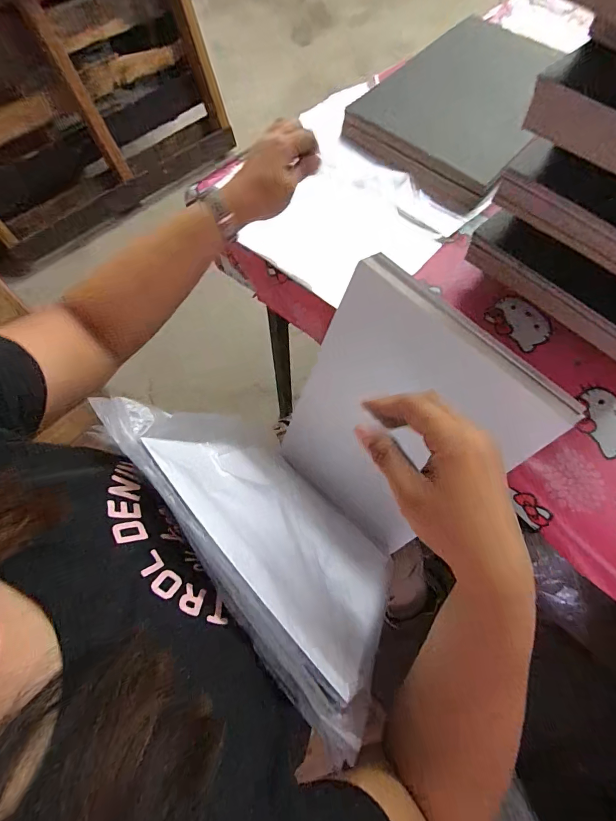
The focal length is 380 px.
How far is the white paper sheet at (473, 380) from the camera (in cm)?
44.9
